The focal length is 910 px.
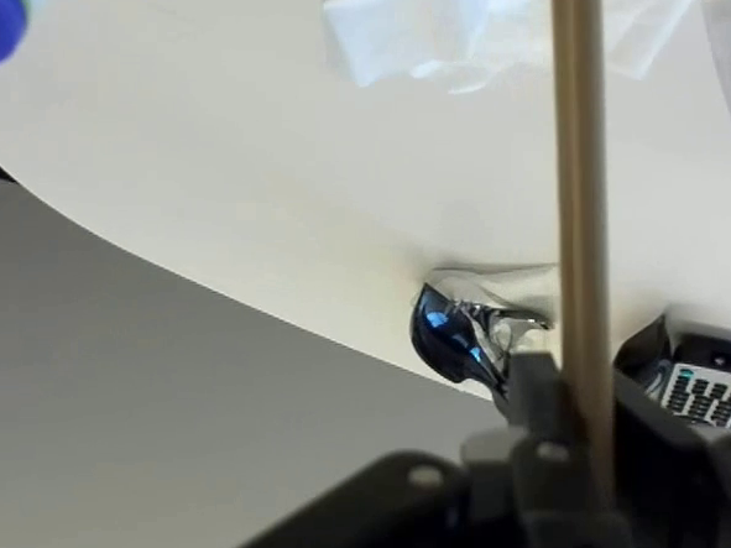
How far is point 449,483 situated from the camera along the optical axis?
0.117 metres

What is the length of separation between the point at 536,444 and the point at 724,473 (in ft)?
0.084

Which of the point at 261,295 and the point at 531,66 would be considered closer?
the point at 531,66

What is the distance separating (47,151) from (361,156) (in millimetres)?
226

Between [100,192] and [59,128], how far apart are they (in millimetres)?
76

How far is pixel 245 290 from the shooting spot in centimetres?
70.1

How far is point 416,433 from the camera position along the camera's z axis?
2.654 meters

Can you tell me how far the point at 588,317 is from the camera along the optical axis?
5.66 inches

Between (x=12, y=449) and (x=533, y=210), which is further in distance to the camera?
(x=12, y=449)

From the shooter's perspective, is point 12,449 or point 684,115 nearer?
point 684,115

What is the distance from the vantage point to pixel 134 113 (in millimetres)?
490

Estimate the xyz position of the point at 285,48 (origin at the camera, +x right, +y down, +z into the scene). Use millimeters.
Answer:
(-34, -97, 396)

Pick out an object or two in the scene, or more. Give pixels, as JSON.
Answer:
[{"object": "sticks", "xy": [580, 136]}]

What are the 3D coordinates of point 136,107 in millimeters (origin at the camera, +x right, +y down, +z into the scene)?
(-119, -87, 484)

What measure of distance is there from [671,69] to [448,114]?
10.4cm

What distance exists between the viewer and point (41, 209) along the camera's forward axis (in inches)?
113.62

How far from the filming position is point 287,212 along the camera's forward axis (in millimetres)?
544

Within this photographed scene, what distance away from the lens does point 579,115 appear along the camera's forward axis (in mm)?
141
